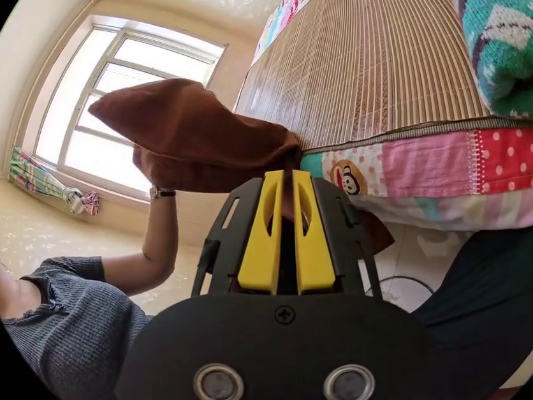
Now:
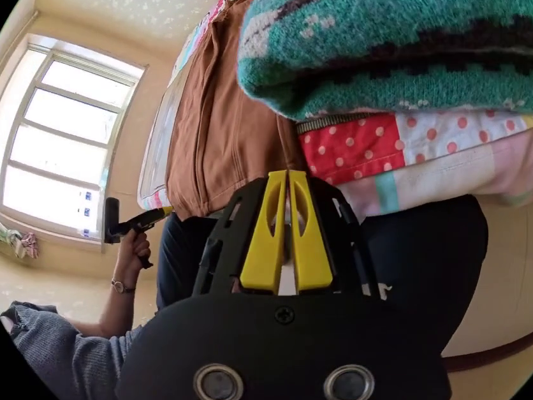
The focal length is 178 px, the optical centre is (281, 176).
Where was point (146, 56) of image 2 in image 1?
[225, 35]
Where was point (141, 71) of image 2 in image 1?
[220, 49]
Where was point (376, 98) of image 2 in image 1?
moved
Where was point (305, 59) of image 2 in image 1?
moved
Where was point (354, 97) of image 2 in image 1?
moved
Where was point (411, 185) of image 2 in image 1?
moved
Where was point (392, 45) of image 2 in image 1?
moved
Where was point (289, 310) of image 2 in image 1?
on the gripper
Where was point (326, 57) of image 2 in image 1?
moved
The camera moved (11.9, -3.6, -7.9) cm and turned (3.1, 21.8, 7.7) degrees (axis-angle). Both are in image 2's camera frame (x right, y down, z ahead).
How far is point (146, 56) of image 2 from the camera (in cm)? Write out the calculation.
Same point in image 1: (225, 35)
Lens distortion: too large to triangulate
Estimated depth ≈ 139.9 cm
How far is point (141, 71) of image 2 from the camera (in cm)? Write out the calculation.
Same point in image 1: (220, 49)
Lens distortion: too large to triangulate
Estimated depth ≈ 138.1 cm
